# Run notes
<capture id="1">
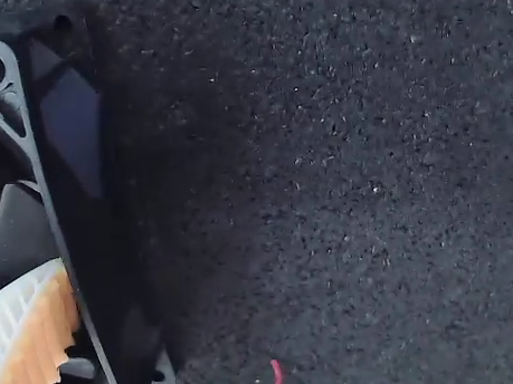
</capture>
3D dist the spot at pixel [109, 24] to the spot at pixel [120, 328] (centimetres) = 5.6
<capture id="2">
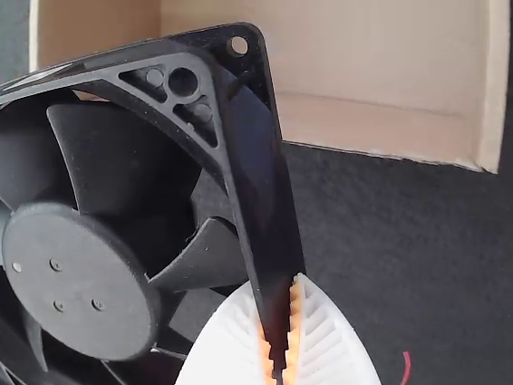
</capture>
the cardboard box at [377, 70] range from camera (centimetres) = 21.2
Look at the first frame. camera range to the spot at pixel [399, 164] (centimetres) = 11.7
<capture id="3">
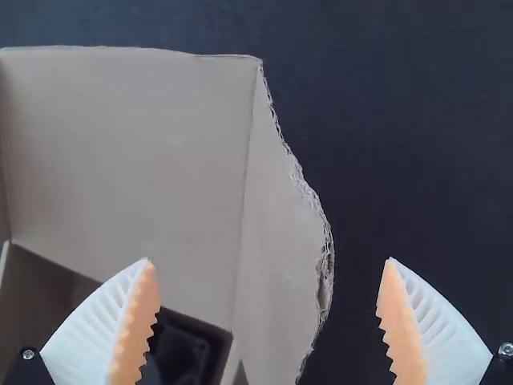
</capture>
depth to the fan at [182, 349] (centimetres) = 27.3
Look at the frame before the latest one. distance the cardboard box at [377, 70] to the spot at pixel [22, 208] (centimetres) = 15.9
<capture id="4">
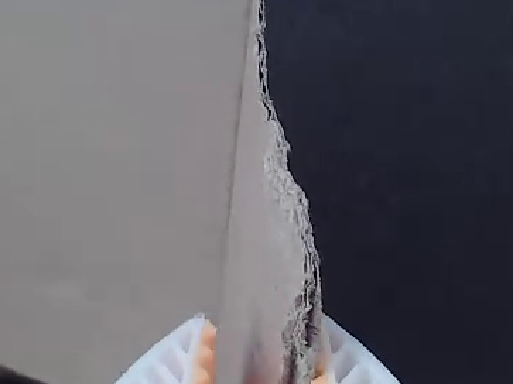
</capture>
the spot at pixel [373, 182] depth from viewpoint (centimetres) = 30.1
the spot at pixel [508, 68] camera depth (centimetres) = 30.2
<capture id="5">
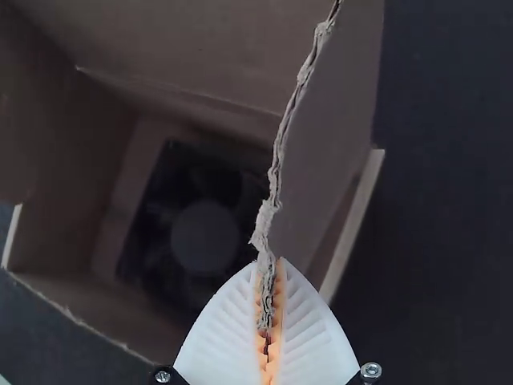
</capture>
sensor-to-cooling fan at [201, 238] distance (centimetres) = 26.5
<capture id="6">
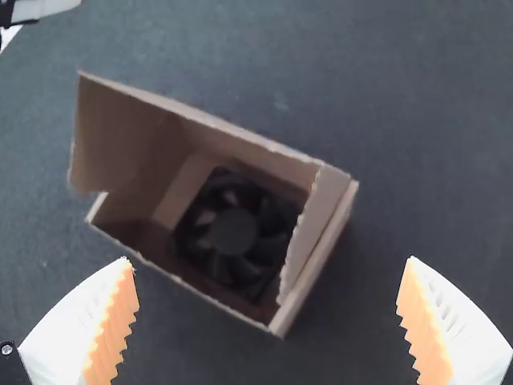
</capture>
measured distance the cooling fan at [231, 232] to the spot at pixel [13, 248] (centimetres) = 26.6
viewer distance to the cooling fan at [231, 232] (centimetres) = 37.3
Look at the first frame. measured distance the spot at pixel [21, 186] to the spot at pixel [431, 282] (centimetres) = 8.6
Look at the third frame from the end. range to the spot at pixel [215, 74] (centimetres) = 16.9
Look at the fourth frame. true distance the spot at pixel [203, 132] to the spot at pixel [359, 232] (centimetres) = 13.6
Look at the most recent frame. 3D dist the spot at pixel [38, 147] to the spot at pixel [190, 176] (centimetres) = 21.0
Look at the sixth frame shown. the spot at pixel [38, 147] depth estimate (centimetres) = 47.0
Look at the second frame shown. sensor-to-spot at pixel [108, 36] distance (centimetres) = 20.6
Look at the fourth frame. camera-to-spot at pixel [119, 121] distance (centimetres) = 18.1
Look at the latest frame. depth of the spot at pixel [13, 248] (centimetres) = 42.6
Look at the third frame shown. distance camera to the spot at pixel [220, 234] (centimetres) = 19.4
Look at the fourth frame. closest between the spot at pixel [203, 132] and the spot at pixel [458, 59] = spot at pixel [203, 132]
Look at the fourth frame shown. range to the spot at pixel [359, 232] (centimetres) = 29.7
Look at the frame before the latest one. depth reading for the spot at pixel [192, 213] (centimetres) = 26.8
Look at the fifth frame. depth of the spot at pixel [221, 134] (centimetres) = 26.7
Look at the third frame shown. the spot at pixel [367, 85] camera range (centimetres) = 32.0
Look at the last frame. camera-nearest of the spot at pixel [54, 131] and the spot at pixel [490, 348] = spot at pixel [490, 348]
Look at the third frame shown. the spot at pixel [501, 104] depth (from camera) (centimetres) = 29.3
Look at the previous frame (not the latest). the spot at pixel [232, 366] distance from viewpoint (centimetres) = 10.6
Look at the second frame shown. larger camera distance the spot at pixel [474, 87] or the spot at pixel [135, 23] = spot at pixel [135, 23]
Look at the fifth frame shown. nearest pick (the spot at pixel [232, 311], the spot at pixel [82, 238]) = spot at pixel [232, 311]
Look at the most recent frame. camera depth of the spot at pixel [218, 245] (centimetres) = 37.0
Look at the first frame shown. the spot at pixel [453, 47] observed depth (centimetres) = 10.6
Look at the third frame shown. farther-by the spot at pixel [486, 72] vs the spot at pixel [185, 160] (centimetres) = 11.5
